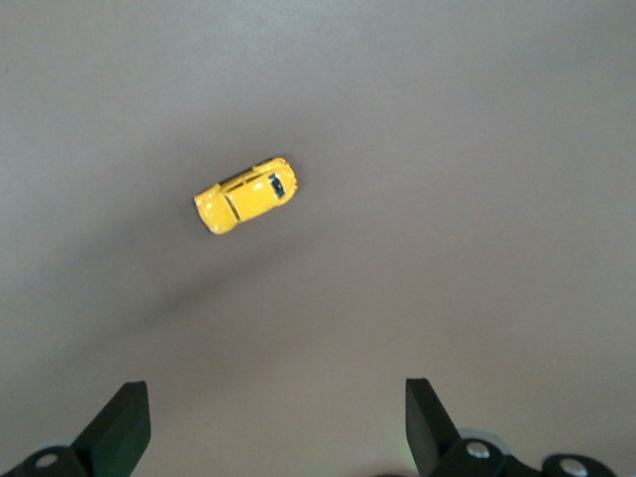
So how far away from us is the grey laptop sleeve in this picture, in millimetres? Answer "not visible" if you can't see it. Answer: not visible
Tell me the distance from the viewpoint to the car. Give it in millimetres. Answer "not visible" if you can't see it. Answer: About 434 mm.
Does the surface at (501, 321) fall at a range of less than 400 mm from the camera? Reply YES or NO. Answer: NO
